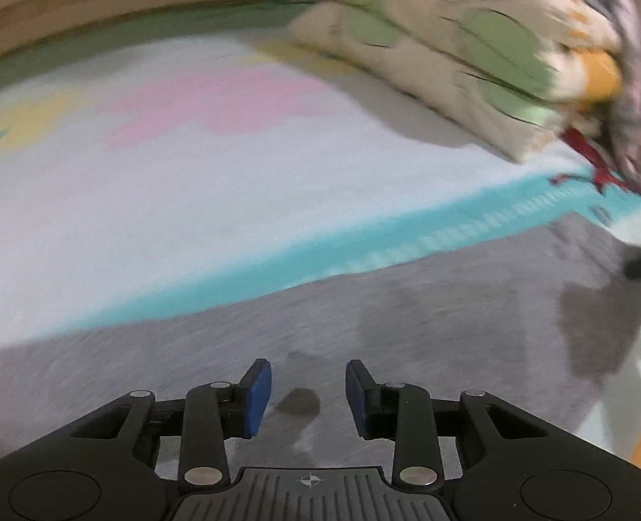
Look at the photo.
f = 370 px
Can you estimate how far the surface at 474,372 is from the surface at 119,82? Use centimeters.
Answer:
I'd say 64.1cm.
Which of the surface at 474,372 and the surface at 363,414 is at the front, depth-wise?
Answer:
The surface at 363,414 is in front.
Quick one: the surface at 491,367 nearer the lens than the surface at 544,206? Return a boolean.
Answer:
True
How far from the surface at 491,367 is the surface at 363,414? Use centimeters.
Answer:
It comes to 14.6cm.
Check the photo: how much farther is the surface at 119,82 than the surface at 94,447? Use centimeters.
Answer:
Around 43.7cm, I think.
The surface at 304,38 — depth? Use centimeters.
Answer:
The surface at 304,38 sits about 65.4cm away.
